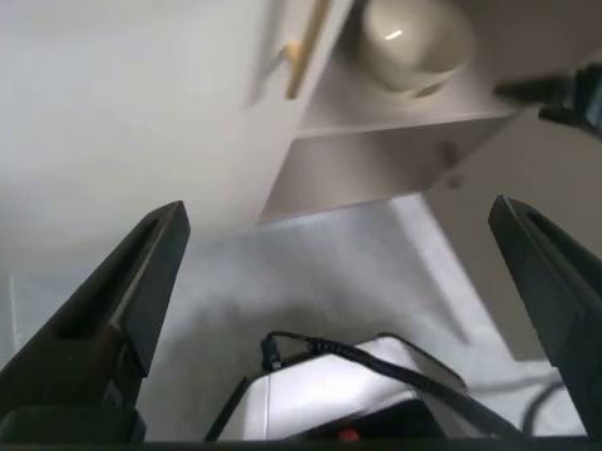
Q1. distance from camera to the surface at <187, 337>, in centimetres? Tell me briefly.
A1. The surface at <187, 337> appears at a camera distance of 78.1 cm.

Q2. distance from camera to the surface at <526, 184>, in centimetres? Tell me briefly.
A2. The surface at <526, 184> appears at a camera distance of 64.9 cm.

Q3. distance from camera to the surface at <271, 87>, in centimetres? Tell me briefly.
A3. The surface at <271, 87> appears at a camera distance of 37.8 cm.

